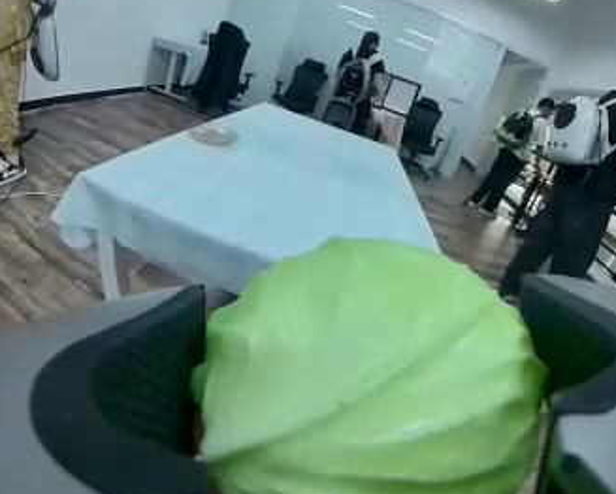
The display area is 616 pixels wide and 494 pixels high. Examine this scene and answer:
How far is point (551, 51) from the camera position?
2.740m

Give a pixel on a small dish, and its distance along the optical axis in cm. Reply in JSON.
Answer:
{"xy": [215, 132], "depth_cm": 85.3}

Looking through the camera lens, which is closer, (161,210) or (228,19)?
(161,210)

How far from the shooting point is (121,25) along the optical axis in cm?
223.6

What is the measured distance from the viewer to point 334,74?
12.153 feet

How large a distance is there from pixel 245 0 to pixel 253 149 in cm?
423.4

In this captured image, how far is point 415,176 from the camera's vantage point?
12.229 feet

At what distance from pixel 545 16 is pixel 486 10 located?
1.081 meters

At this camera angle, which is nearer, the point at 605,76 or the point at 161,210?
the point at 161,210

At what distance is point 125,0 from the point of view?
2.062 meters

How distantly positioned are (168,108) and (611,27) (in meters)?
5.908

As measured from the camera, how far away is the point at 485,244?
263.2cm

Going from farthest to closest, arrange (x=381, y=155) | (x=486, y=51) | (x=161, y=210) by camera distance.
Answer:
(x=486, y=51), (x=381, y=155), (x=161, y=210)

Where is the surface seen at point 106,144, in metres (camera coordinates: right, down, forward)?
(-1.639, -0.690, 2.000)

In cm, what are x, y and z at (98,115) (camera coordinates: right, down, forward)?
(-206.3, -107.3, 229.7)

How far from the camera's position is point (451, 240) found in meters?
2.514

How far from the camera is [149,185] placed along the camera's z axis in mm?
570

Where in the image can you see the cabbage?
[372, 419]

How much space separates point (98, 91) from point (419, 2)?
4415 millimetres
